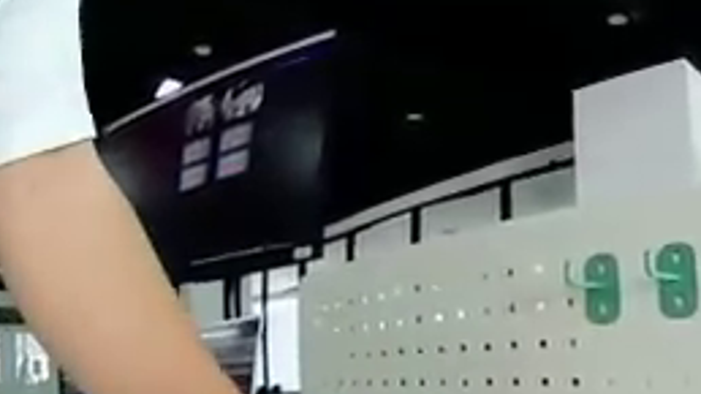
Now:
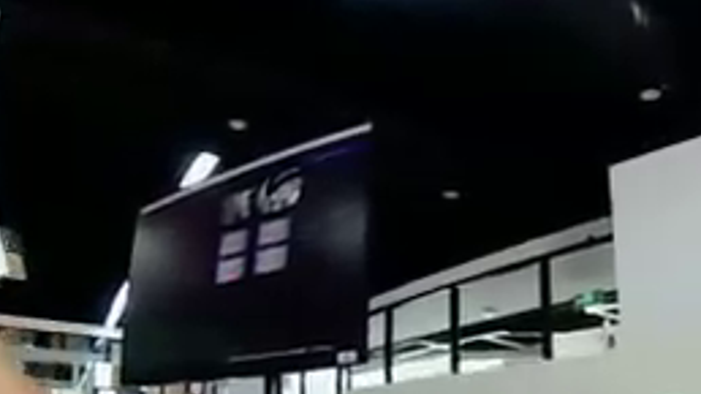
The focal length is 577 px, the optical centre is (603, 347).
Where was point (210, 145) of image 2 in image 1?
[178, 69]
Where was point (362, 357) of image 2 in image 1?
[318, 252]
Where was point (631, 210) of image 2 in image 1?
[594, 133]
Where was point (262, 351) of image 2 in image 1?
[221, 253]
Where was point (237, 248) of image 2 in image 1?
[200, 156]
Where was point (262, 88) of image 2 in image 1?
[234, 7]
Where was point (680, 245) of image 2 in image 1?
[642, 169]
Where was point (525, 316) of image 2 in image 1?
hidden
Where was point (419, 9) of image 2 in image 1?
out of view
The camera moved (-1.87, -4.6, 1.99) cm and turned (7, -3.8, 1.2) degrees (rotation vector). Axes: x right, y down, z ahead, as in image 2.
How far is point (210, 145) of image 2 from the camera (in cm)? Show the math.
Same point in image 1: (178, 69)
Lens distortion: too large to triangulate
Depth by eye: about 244.6 cm
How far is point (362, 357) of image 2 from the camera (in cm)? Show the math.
Same point in image 1: (318, 252)
Lens distortion: too large to triangulate
Depth by eye: about 69.4 cm
